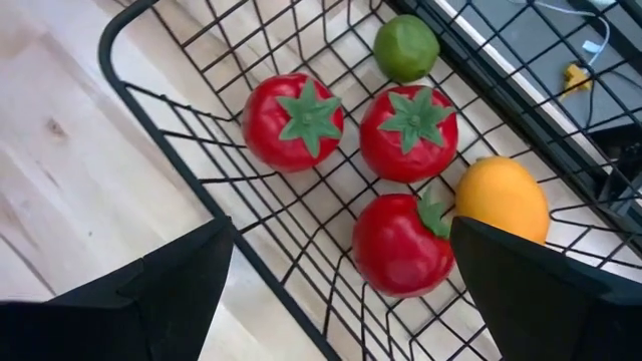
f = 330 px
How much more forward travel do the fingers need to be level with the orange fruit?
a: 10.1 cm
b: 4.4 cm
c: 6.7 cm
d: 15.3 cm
a
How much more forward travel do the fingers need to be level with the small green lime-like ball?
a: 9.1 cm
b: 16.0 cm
b
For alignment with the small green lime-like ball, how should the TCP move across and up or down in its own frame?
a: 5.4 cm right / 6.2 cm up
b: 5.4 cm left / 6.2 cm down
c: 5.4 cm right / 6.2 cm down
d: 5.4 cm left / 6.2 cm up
a
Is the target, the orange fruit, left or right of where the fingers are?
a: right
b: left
a
